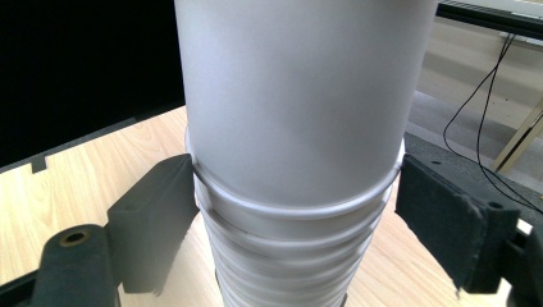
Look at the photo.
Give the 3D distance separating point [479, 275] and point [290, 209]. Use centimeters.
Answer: 4.9 cm.
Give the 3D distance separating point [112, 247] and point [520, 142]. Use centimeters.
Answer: 159.1 cm.
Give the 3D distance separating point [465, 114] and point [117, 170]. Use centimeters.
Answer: 157.9 cm.
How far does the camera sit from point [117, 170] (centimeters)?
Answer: 47.5 cm.
